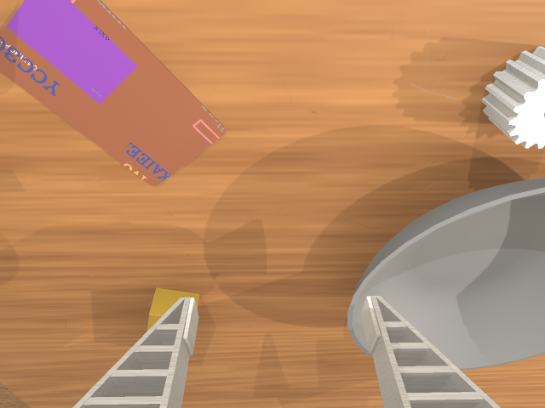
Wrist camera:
For alignment with the bowl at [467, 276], the direction of travel is right.
Counting only the direction the gripper points, the card is ahead of the jaw tips by 7.5 cm.
The TCP must translate sideways to align with the spot at [269, 337], by 0.4 cm to the left.
Lining my fingers up with the card takes a sideways move of 7.3 cm to the left.
